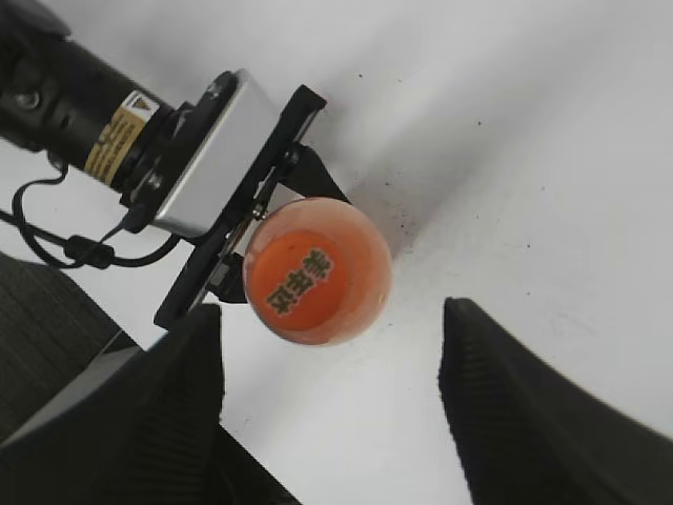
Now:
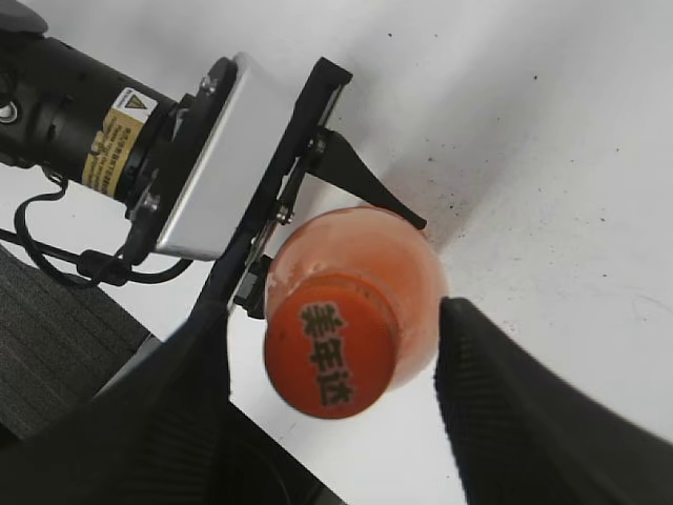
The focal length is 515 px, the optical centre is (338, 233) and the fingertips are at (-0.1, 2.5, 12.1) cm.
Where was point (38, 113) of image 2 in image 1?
[56, 103]
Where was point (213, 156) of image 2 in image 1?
[210, 149]
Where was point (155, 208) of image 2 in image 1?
[157, 186]
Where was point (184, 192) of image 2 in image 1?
[184, 174]
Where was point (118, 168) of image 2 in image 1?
[119, 159]
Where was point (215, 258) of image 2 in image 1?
[200, 237]
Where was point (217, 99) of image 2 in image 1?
[218, 103]
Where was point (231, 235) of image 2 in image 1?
[214, 221]
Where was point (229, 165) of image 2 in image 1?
[223, 156]
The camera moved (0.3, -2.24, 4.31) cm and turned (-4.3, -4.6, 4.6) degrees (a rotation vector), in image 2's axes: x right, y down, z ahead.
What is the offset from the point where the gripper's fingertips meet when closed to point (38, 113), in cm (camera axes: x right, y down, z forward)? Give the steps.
Same point in image 1: (56, 103)
Lens distortion: small
With the camera's turn undone = (56, 103) rotated by (4.3, 4.6, -4.6) degrees = (92, 88)
Disparity in x = 92 − 38 = 54 px
Pixels from centre = 92 − 338 = -246 px
Depth = (focal length × move right − pixels from centre × move ahead) / disparity = (515 × 0.3 − (-246) × 4.31) / 54 = (154.5 − (-1060.26)) / 54 = 1214.76 / 54 = 22.5 cm
Right of the camera ≈ -13.0 cm
Down from the camera ≈ -5.2 cm
From the fingertips = (right, down, depth) − fingertips = (-13.0, -5.2, 22.5) − (-0.1, 2.5, 12.1) = (-12.9, -7.7, 10.4) cm
Would the fingertips close on that exact spot? no
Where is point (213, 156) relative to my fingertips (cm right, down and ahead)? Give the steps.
Same point in image 1: (210, 149)
Lens distortion: small
With the camera's turn undone = (210, 149) rotated by (4.3, 4.6, -4.6) degrees = (244, 120)
Disparity in y = 120 − 156 = -36 px
Pixels from centre = 120 − 233 = -113 px
Depth = (focal length × move down − pixels from centre × move ahead) / disparity = (515 × (-2.24) − (-113) × 4.31) / (-36) = (-1153.6 − (-487.03)) / (-36) = -666.57 / (-36) = 18.5 cm
Right of the camera = (x − centre x) × depth / focal length = (213 − 338) × 18.5 / 515 = -4.5 cm
Down from the camera = (y − centre y) × depth / focal length = (156 − 233) × 18.5 / 515 = -2.8 cm
From the fingertips = (right, down, depth) − fingertips = (-4.5, -2.8, 18.5) − (-0.1, 2.5, 12.1) = (-4.4, -5.3, 6.4) cm
Would the fingertips close on that exact spot? no
